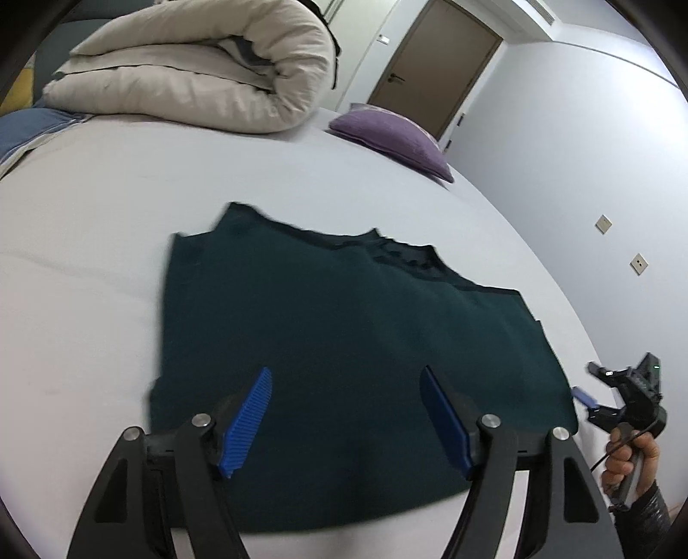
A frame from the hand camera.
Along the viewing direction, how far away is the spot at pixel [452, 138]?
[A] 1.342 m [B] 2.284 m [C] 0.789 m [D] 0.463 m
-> B
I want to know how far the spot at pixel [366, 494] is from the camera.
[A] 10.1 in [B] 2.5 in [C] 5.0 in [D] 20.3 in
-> C
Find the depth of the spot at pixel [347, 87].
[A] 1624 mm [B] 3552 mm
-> A
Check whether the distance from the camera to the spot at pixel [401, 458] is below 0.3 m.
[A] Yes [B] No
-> A
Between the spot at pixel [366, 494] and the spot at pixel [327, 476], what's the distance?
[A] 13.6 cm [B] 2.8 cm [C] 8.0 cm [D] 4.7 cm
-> B
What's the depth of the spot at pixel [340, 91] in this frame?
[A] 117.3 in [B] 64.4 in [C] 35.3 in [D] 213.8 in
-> B
